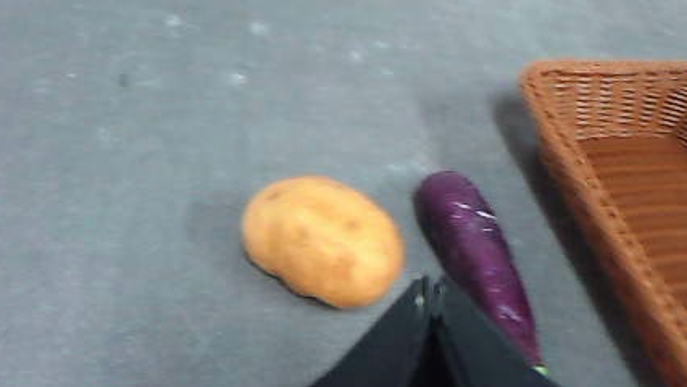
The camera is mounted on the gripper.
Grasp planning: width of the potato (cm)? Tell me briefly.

The potato: about 6.3 cm.

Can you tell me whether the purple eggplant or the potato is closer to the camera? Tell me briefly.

The potato, it seems.

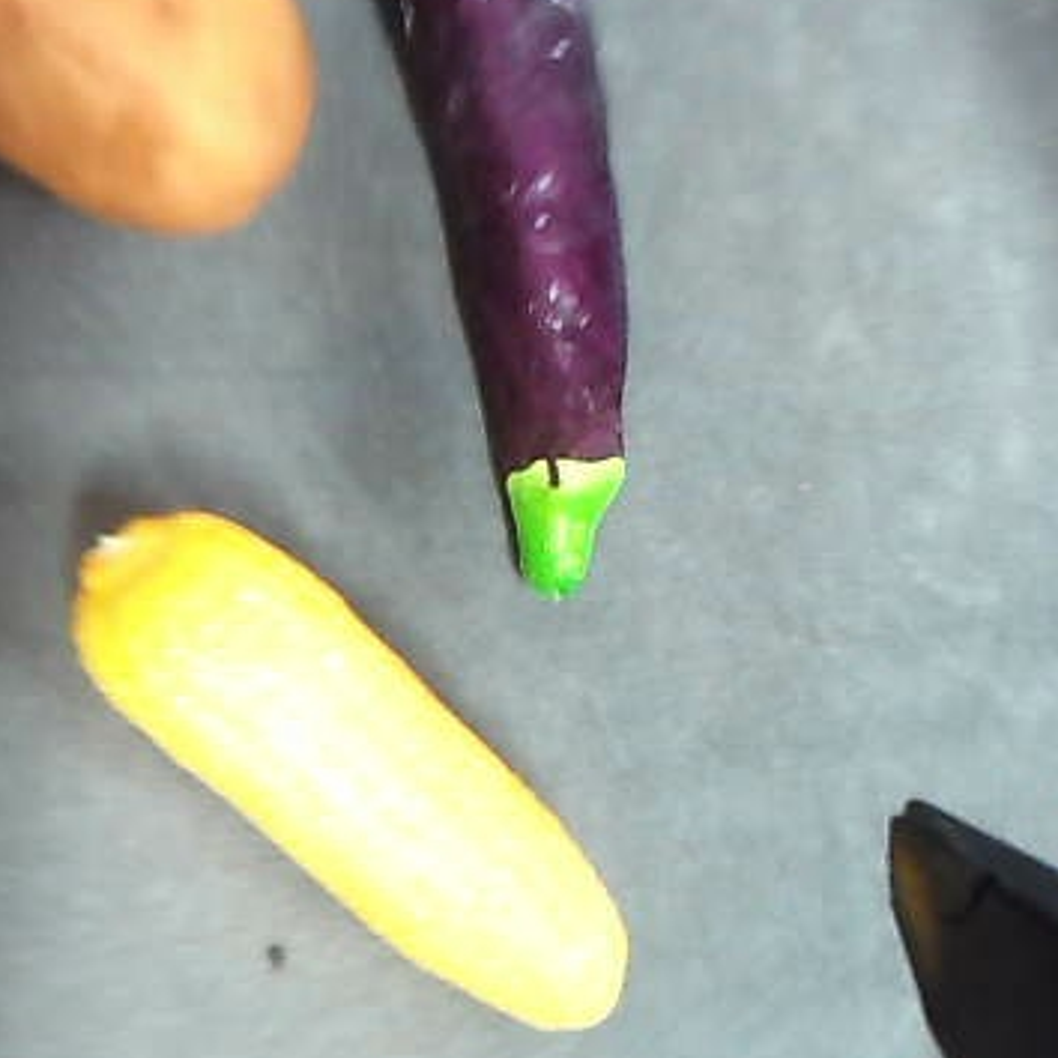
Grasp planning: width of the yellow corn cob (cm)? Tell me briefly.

The yellow corn cob: about 3.9 cm.

